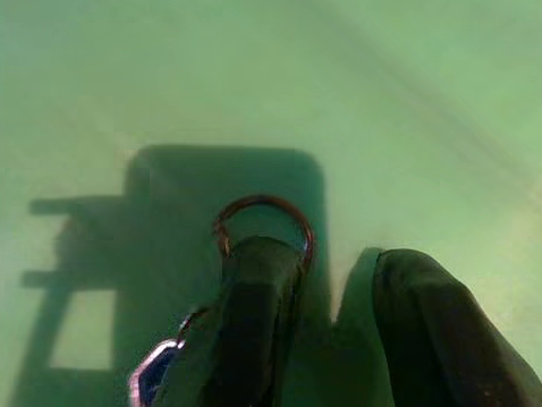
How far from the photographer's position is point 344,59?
12.5cm

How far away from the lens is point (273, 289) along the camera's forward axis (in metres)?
0.08

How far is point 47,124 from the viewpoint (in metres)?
0.12

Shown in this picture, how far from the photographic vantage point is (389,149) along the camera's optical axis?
11.8 cm

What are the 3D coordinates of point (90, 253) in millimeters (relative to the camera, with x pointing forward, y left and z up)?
(114, 45, -13)

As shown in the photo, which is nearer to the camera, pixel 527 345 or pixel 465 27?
pixel 527 345

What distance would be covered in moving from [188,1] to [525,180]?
0.10 metres

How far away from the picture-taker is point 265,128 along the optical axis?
0.12 m

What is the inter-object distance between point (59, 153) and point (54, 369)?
54mm

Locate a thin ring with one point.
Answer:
(263, 226)

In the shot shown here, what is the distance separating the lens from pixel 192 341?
0.07 m

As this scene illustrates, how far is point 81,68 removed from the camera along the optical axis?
128 millimetres

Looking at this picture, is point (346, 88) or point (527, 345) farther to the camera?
point (346, 88)

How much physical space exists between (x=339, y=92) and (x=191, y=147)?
0.139ft

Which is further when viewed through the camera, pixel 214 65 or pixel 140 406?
pixel 214 65

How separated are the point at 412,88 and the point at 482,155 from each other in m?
0.03

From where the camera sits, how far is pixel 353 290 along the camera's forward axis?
10.7 cm

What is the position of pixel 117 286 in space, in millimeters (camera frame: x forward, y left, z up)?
(111, 37, -20)
